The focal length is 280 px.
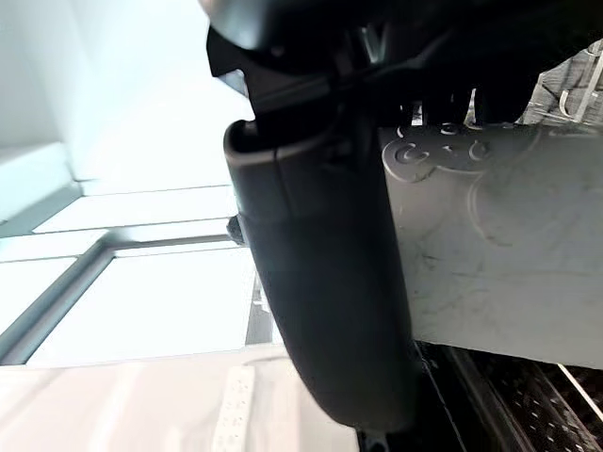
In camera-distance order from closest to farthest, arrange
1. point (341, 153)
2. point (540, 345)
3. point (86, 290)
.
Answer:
point (341, 153) → point (540, 345) → point (86, 290)

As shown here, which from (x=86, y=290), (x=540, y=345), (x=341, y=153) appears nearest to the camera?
(x=341, y=153)

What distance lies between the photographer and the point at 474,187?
6.7 centimetres

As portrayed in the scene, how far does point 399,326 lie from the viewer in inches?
2.56

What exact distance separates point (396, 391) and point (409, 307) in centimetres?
2.1

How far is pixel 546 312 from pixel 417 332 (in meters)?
0.03

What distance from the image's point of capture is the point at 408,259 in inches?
2.91

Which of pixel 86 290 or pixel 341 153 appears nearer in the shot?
pixel 341 153

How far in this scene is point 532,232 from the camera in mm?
64

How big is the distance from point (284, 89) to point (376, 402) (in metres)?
0.07

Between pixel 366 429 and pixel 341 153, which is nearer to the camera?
pixel 341 153

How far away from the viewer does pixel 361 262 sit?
56 millimetres

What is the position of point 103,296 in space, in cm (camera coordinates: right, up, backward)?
(-85.1, -27.8, -118.8)

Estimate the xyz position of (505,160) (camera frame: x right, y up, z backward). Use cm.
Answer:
(4.5, 1.6, -6.5)

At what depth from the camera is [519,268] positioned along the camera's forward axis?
0.07 metres

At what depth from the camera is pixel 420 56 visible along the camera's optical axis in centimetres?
5.0

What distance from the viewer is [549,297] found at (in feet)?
0.22

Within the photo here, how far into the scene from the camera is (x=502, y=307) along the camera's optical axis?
0.07m

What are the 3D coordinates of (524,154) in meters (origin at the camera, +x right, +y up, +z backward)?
(0.049, 0.017, -0.063)

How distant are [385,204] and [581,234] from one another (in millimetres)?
46

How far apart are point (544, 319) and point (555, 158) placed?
0.04m

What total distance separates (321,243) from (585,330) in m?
0.07
